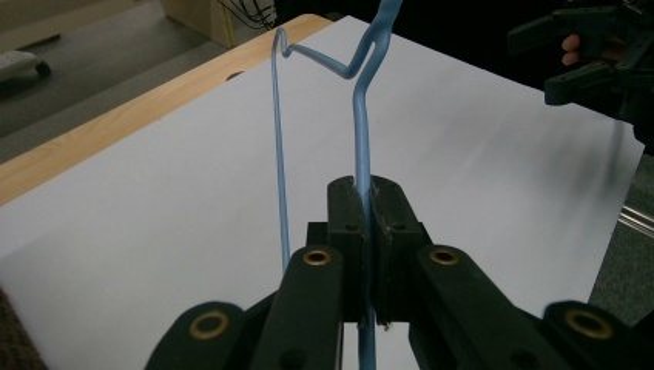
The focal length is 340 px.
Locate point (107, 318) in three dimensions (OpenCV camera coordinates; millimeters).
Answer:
(-184, 111, 277)

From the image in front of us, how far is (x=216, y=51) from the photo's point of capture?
5.369 ft

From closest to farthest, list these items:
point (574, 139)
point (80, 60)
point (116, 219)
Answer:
point (116, 219) → point (574, 139) → point (80, 60)

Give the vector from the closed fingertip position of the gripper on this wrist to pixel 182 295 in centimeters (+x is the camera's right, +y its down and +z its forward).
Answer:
(-13.5, 8.8, 17.7)

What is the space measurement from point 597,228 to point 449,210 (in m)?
0.149

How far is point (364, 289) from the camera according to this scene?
8.0 centimetres

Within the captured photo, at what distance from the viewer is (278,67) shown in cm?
51.1

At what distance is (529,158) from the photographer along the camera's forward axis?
398 mm

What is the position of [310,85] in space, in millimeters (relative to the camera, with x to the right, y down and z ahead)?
(-24, -144, 484)

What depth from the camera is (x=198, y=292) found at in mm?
292

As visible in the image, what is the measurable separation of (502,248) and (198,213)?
0.304 m

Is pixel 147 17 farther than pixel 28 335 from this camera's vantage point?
Yes

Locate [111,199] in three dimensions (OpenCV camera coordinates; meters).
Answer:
(-0.228, 0.015, 0.352)

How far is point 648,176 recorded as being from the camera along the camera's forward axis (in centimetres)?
119.8

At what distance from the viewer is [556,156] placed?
15.74 inches

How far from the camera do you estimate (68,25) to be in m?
1.138

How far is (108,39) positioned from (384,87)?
1.803 metres

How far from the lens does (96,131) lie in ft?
1.464

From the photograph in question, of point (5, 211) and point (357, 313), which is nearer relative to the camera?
point (357, 313)

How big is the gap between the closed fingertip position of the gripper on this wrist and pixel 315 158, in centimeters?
28.5

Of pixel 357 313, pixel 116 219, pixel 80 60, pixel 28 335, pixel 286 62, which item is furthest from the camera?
pixel 80 60

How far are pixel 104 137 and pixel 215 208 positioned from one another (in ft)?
0.716

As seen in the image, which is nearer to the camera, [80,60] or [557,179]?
[557,179]

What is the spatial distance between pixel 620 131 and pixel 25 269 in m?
0.682

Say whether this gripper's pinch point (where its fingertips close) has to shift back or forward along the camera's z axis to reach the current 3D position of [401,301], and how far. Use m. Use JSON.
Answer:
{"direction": "back", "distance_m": 0.033}

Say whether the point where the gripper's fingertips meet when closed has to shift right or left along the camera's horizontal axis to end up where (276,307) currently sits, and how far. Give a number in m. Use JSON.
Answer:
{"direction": "left", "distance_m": 0.018}

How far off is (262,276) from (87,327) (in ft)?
0.480
